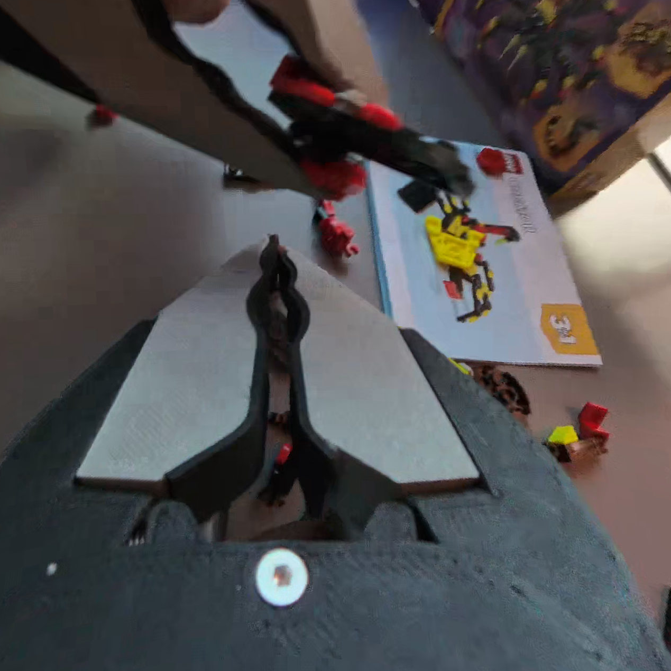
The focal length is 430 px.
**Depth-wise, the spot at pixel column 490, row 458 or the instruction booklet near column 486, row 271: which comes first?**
The spot at pixel column 490, row 458

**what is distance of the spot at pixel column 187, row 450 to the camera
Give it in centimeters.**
Roughly 6.8 centimeters

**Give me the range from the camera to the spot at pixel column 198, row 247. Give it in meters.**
Roughly 0.185 meters

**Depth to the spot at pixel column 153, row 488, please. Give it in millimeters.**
Roughly 63 millimeters

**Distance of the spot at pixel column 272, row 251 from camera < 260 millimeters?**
Yes

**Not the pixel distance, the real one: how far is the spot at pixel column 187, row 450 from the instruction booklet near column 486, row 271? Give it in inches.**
Roughly 7.6 inches

